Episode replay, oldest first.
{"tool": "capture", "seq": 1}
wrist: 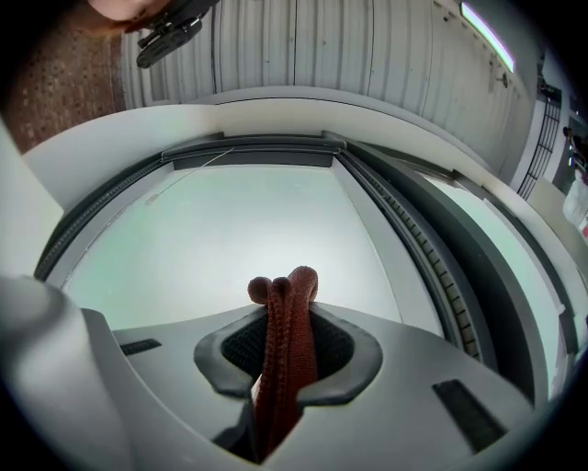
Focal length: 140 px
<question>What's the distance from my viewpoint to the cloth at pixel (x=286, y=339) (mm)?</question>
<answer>Approx. 69 mm</answer>
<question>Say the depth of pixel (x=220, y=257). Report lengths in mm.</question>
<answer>Approx. 205 mm</answer>
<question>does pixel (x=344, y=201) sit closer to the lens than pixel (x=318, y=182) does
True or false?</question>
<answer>True</answer>
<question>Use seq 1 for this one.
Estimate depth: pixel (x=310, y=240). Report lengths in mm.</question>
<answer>Approx. 241 mm</answer>
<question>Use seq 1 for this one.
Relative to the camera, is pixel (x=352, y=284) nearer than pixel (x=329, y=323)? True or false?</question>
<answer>False</answer>
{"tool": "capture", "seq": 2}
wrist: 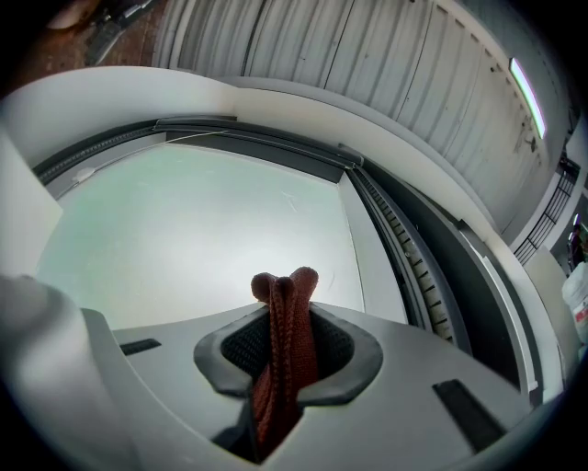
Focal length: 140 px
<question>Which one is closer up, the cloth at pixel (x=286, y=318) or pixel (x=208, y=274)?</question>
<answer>The cloth at pixel (x=286, y=318)</answer>
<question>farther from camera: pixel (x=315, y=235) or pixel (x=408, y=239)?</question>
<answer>Pixel (x=315, y=235)</answer>
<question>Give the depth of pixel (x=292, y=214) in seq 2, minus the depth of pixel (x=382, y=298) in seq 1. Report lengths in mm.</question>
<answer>88 mm</answer>
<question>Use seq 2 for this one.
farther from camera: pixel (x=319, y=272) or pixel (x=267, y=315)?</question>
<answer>Pixel (x=319, y=272)</answer>
